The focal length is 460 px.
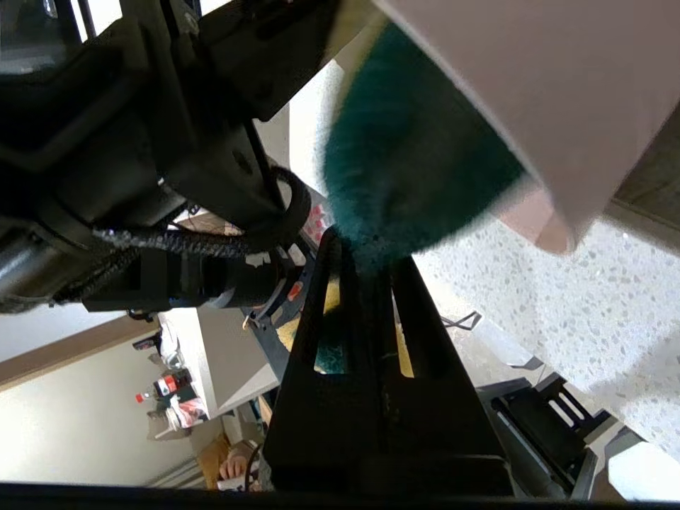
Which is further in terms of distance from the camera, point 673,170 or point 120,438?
point 120,438

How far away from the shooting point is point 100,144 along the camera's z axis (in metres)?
0.151

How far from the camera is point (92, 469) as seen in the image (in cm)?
371.9

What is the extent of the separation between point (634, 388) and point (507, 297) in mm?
76

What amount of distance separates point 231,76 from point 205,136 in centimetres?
2.8

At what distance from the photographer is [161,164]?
0.130 meters

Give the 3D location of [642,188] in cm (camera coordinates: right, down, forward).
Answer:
(14.9, -3.3, 23.1)

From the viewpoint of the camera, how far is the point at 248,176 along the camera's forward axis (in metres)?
0.151

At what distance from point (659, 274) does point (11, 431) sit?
13.849 ft

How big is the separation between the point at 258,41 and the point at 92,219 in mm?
87

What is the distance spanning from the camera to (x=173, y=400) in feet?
5.417

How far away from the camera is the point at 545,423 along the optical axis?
0.774 metres

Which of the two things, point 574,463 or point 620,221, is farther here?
point 574,463

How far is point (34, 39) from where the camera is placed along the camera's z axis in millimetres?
988

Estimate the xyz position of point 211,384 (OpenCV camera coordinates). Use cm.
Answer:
(-45.9, 45.5, 158.2)

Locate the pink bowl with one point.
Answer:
(557, 85)

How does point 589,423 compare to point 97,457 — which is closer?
point 589,423

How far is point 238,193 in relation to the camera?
143 millimetres
